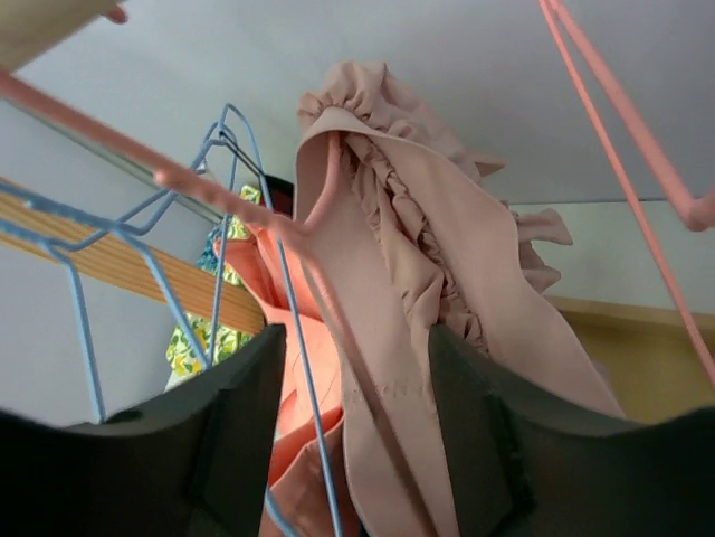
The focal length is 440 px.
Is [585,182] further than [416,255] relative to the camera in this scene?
Yes

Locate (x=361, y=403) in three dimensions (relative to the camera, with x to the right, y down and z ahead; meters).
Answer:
(0.000, 0.055, 0.185)

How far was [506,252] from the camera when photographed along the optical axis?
0.613 feet

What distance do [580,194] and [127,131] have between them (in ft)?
2.348

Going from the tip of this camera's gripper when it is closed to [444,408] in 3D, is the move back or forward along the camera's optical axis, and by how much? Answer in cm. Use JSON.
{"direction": "back", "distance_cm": 2.6}

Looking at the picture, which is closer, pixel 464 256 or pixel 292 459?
pixel 464 256

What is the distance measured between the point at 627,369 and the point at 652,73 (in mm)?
296

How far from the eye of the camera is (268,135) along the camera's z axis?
2.055ft

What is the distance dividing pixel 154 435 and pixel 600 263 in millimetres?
577

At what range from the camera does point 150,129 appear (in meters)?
0.705

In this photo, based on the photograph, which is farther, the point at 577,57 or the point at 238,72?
the point at 238,72

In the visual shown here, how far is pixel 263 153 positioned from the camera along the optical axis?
685 mm

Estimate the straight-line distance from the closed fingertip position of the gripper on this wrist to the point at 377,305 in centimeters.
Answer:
5.0

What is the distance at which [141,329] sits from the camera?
898mm

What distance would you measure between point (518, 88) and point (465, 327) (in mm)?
325

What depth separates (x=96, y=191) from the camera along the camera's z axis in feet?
2.664

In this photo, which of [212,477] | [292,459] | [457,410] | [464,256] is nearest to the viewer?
[212,477]

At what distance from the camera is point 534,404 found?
0.257 feet

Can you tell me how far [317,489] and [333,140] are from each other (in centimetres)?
24.0

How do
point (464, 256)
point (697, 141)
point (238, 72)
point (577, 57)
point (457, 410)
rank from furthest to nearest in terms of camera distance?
point (238, 72) > point (697, 141) > point (577, 57) > point (464, 256) > point (457, 410)

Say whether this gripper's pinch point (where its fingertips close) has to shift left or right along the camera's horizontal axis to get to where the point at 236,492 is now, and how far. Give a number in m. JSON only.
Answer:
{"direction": "left", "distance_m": 0.024}

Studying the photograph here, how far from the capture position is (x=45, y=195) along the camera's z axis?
746 millimetres

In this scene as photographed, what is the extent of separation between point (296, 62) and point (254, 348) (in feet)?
1.406

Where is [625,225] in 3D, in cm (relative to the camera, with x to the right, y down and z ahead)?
(32.5, -5.9, 53.6)

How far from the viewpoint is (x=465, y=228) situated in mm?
189

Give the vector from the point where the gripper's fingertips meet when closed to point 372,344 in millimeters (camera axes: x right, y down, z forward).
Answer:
(6, 12, 44)

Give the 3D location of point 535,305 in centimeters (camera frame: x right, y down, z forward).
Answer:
(7.2, 1.3, 18.0)
